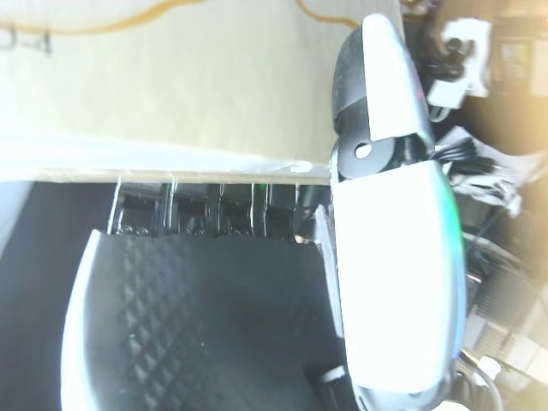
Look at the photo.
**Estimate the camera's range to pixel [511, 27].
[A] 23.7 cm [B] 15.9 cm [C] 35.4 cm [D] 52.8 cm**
[D]

